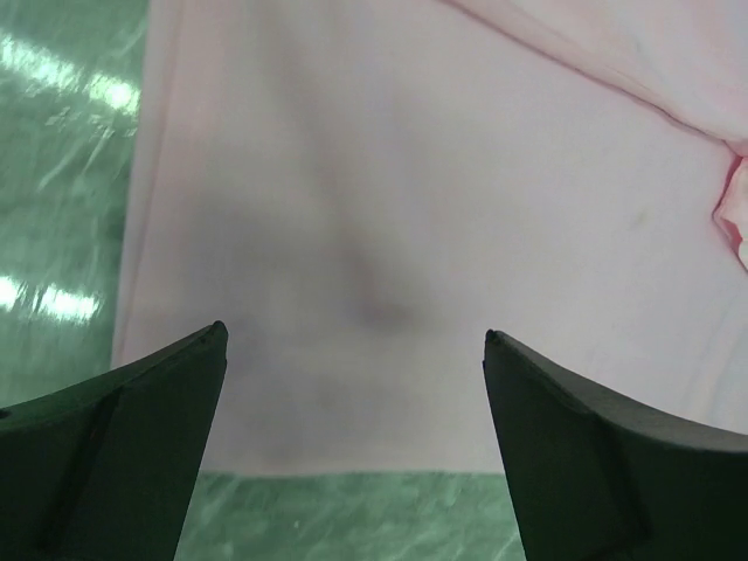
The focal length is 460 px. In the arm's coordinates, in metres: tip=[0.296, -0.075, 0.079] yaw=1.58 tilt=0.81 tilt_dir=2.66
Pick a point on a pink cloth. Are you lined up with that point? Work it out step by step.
Pink cloth: at (673, 53)
Spot straight below the gripper: (295, 296)
Gap right in the picture ≈ 0.235 m
Gap up in the picture ≈ 0.134 m
Picture right, in the arm's axes = (cos(yaw), sin(yaw)) = (cos(1.58), sin(1.58)) = (-0.009, 1.000)
Picture up, in the arm's axes = (-sin(yaw), cos(yaw)) = (-1.000, -0.009)
Move = gap right · picture right + gap up · picture up = 0.235 · (-0.009, 1.000) + 0.134 · (-1.000, -0.009) = (-0.136, 0.234) m
Goal = tip + move = (0.296, -0.075) + (-0.136, 0.234) = (0.160, 0.159) m
Distance to move = √((-0.136)² + 0.234²) = 0.271 m
Lined up (within 0.02 m)? 0.271 ≥ 0.02, so no
